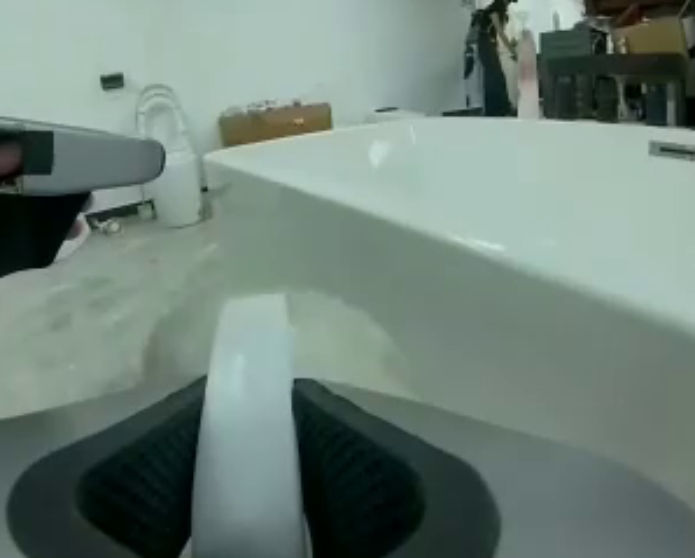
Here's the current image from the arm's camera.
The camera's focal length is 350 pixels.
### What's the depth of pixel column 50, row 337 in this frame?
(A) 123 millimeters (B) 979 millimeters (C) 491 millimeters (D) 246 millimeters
(B)

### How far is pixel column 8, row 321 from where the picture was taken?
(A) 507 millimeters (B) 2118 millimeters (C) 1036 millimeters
(C)

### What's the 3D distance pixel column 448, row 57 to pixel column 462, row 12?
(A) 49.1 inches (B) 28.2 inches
(B)

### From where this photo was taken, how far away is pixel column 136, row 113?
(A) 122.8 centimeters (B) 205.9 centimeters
(B)

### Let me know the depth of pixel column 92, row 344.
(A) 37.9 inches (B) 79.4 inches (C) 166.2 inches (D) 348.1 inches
(A)

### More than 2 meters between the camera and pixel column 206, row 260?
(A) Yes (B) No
(B)

